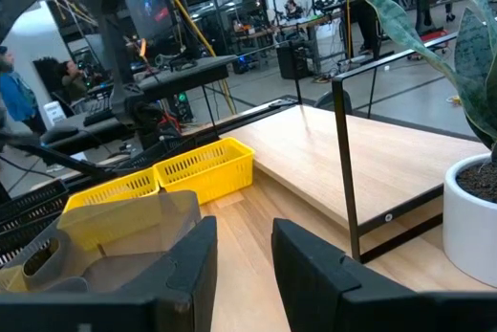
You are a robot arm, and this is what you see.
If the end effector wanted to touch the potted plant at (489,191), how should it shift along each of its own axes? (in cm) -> 18.9 centimeters right, then 3.6 centimeters down, then 11.2 centimeters forward
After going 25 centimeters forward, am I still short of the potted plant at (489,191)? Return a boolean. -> false
